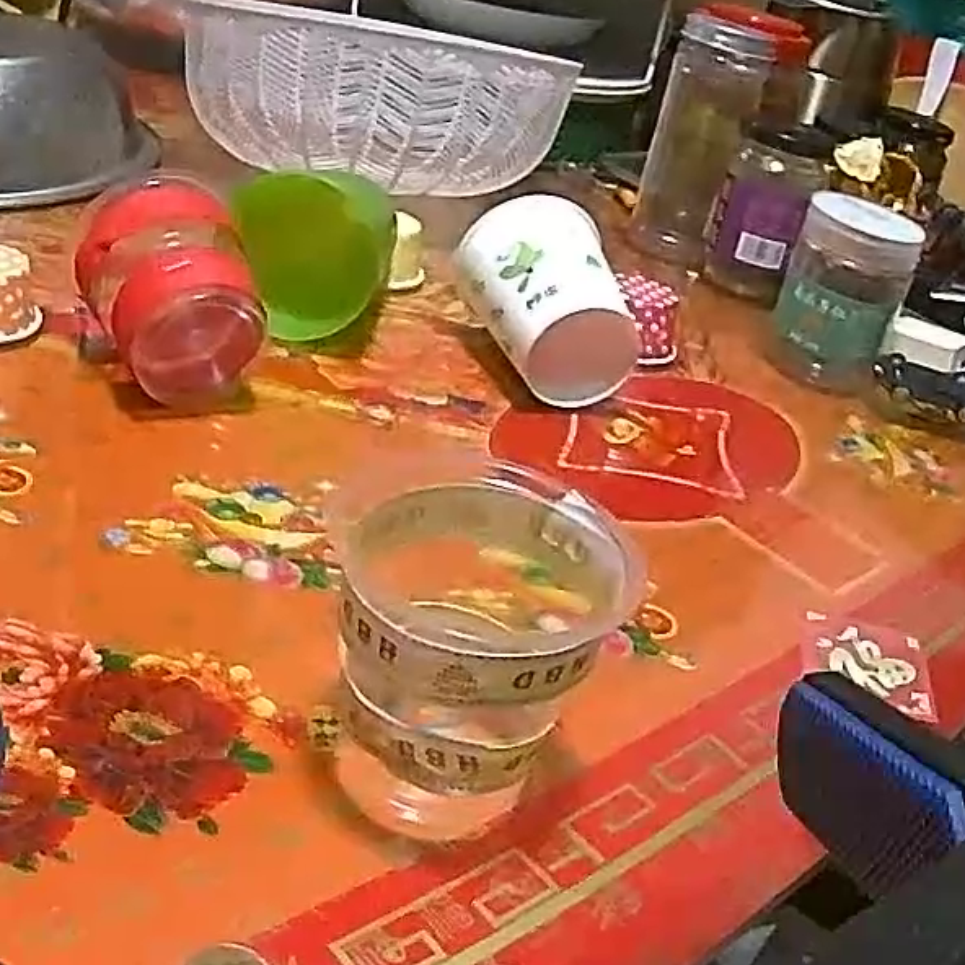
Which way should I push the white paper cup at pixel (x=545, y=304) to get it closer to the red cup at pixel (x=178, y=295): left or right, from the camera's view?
left
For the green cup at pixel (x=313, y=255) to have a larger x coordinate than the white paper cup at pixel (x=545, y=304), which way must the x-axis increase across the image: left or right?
left
